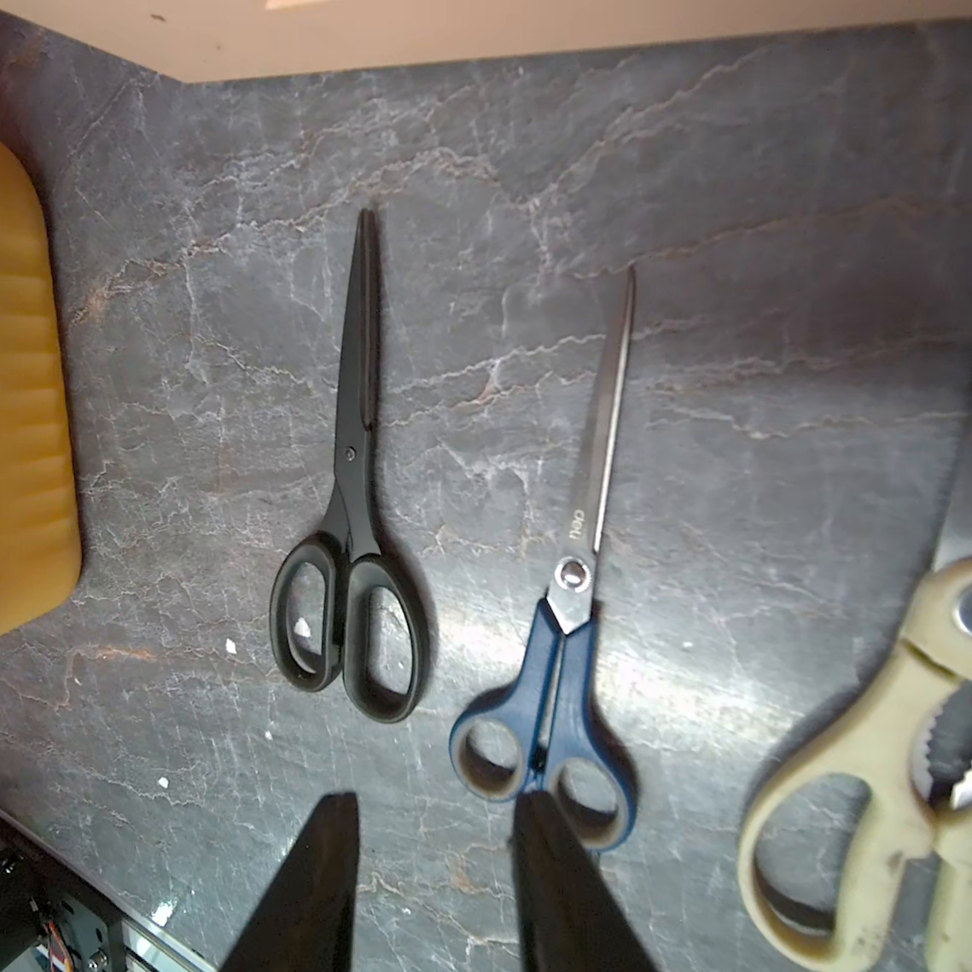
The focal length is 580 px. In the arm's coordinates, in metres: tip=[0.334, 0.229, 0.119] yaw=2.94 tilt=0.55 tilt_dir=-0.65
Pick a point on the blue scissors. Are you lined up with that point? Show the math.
Blue scissors: pixel (542, 712)
Spot straight below the gripper: (586, 607)
Error right in the image ≈ -0.012 m
Error up in the image ≈ -0.039 m
Image right, in the arm's axes = (cos(yaw), sin(yaw)) = (cos(2.94), sin(2.94)) = (-0.980, 0.200)
Image up, in the arm's axes = (-sin(yaw), cos(yaw)) = (-0.200, -0.980)
Move = error right * image right + error up * image up = -0.012 * (-0.980, 0.200) + (-0.039) * (-0.200, -0.980) = (0.020, 0.036) m
Target = tip + move = (0.334, 0.229) + (0.020, 0.036) = (0.354, 0.265) m
Distance to move = sqrt(0.020^2 + 0.036^2) = 0.041 m
Lined up (within 0.02 m)? 0.041 >= 0.02, so no
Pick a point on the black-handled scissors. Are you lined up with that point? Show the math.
Black-handled scissors: pixel (343, 548)
Spot straight below the gripper: (586, 607)
Error right in the image ≈ -0.093 m
Error up in the image ≈ 0.004 m
Image right, in the arm's axes = (cos(yaw), sin(yaw)) = (cos(2.94), sin(2.94)) = (-0.980, 0.200)
Image up, in the arm's axes = (-sin(yaw), cos(yaw)) = (-0.200, -0.980)
Move = error right * image right + error up * image up = -0.093 * (-0.980, 0.200) + 0.004 * (-0.200, -0.980) = (0.090, -0.023) m
Target = tip + move = (0.334, 0.229) + (0.090, -0.023) = (0.424, 0.206) m
Distance to move = sqrt(0.090^2 + (-0.023)^2) = 0.093 m
Lined up (within 0.02 m)? 0.093 >= 0.02, so no
